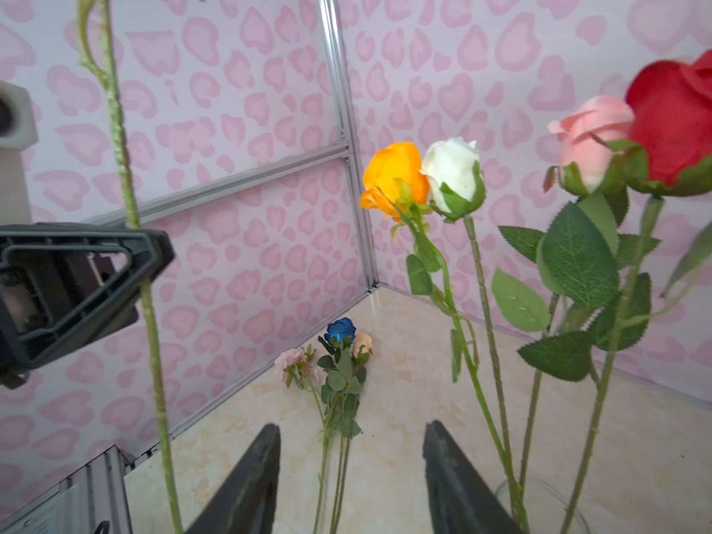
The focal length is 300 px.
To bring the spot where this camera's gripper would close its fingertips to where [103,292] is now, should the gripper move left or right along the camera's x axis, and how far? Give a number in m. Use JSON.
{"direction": "left", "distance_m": 0.120}

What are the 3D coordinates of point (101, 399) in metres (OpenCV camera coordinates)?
(-0.488, 0.238, 0.559)

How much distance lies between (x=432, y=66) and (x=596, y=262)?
53.3cm

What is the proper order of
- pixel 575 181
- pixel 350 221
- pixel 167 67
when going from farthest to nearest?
pixel 350 221 > pixel 167 67 > pixel 575 181

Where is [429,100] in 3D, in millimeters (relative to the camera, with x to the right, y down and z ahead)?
(152, -322, 623)

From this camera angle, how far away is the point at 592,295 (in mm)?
197

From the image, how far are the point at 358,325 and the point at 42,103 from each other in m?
0.690

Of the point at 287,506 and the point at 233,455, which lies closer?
the point at 287,506

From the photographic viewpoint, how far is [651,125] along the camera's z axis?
0.468ft

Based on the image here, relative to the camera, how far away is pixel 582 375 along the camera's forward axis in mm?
189

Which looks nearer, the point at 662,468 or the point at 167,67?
the point at 662,468

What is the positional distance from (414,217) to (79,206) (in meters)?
0.559

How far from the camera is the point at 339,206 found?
853 millimetres

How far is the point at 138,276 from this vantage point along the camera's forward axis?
0.141 metres

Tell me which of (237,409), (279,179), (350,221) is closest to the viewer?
(237,409)

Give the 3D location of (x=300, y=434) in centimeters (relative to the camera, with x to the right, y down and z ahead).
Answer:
(-10.2, 28.6, 54.1)

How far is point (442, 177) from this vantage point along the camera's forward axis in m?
0.238

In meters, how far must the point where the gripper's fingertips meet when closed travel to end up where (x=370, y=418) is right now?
0.497

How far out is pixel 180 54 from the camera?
0.535 meters

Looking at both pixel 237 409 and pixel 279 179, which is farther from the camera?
pixel 279 179

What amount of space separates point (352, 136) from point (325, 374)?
55.9 centimetres

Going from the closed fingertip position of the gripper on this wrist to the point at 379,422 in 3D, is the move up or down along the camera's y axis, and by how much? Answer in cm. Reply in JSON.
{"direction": "down", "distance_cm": 20.9}

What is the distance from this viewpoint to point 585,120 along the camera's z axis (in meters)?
0.195

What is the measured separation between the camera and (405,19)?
0.594 m

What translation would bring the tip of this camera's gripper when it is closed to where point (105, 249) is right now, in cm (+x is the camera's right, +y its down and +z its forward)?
(-11.5, -5.9, 4.4)

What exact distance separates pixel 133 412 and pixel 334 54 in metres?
0.862

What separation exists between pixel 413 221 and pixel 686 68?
6.65 inches
